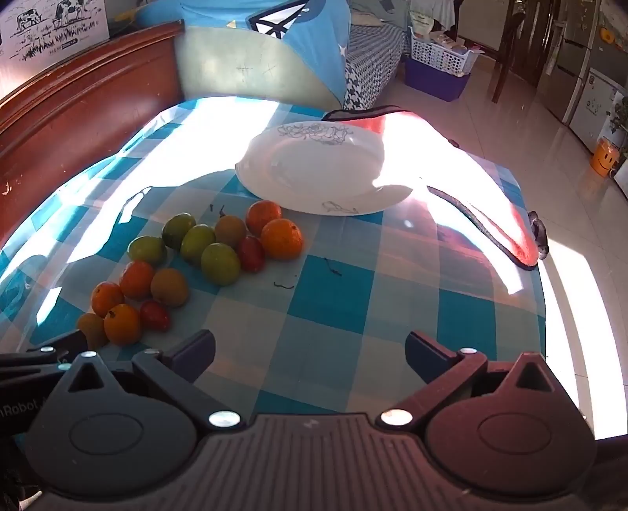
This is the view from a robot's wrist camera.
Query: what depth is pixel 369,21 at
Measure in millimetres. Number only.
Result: 1152
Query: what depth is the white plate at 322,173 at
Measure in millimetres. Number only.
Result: 311
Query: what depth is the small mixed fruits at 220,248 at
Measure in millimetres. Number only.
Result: 207
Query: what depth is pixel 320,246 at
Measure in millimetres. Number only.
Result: 246
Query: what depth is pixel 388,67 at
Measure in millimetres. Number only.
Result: 976
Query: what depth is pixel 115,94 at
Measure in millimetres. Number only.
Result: 318
